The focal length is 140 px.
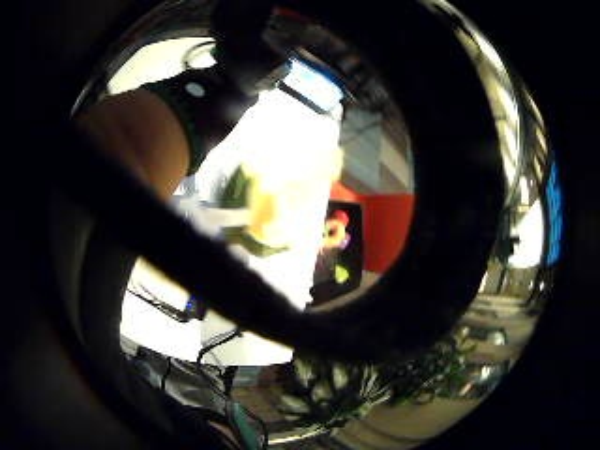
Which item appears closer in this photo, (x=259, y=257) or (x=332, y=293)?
(x=259, y=257)

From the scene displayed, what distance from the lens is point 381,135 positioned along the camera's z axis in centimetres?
167.4

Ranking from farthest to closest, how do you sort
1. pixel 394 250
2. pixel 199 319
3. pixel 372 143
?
pixel 372 143
pixel 394 250
pixel 199 319

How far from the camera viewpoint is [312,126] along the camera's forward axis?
0.266 meters

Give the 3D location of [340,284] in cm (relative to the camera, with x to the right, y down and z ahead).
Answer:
(16.3, 30.7, 59.7)

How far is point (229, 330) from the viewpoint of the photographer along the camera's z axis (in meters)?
0.198

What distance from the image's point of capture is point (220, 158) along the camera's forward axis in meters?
0.188

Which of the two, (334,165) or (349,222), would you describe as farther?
(349,222)

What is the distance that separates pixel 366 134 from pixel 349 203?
149.1 cm

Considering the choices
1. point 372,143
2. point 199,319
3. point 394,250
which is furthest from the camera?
point 372,143

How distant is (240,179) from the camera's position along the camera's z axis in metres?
0.155

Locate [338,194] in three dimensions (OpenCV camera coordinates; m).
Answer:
(0.162, -0.109, 0.659)

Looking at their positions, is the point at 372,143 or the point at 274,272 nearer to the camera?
the point at 274,272

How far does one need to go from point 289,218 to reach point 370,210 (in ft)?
1.778

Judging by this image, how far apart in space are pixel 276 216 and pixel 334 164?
0.503 ft

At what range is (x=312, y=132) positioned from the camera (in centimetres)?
26.6

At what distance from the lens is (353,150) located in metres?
1.342

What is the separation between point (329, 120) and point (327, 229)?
37.7cm

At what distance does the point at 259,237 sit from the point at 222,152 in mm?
146

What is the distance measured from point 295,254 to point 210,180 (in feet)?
0.615

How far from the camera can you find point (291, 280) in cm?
25.1

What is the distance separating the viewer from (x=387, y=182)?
1620 mm

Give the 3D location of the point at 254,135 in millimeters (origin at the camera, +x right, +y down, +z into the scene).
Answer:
(-86, -138, 212)
